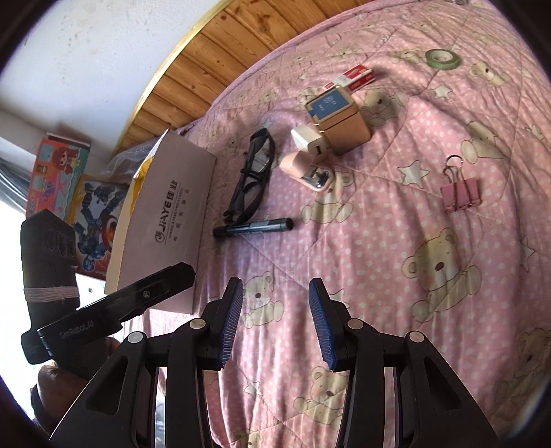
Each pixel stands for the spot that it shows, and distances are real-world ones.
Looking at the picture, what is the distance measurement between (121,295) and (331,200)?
0.191 m

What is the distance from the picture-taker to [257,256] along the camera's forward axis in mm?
242

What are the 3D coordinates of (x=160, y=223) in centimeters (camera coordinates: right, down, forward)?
(-16.7, -0.8, 28.7)

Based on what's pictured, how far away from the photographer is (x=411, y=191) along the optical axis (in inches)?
5.83

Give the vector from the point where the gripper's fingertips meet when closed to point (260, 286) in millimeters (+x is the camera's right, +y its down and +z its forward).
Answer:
(-14, 26, 94)

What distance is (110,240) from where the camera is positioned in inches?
28.34

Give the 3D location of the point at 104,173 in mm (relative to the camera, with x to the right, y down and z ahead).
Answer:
(-761, -247, 713)

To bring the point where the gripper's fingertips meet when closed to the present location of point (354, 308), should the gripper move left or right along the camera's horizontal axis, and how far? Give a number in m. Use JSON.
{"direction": "right", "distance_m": 0.064}

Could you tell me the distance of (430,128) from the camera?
14.2 centimetres

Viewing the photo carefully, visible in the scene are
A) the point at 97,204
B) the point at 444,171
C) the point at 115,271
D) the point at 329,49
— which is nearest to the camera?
the point at 444,171

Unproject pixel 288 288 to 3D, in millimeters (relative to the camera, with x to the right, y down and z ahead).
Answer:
(15, 58, 199)

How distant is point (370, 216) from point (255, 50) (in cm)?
55.1

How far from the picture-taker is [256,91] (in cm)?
41.6

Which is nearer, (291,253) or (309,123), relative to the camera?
(291,253)

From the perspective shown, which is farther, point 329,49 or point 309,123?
point 329,49

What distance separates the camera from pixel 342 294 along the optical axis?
16.2 centimetres

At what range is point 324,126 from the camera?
17.9 cm

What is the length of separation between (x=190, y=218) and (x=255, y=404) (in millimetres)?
287

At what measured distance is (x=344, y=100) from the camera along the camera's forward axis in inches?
6.53

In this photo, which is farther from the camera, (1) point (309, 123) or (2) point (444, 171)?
(1) point (309, 123)

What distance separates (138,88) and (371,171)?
75.7cm

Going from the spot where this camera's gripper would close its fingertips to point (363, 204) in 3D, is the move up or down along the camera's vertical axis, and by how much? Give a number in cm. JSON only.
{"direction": "up", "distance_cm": 5.8}

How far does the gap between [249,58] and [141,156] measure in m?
0.584

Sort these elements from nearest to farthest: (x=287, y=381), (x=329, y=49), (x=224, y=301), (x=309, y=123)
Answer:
(x=224, y=301) → (x=287, y=381) → (x=309, y=123) → (x=329, y=49)

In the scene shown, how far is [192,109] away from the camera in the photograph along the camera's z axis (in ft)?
2.001

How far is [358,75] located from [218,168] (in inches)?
11.64

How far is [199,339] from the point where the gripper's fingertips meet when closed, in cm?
6.5
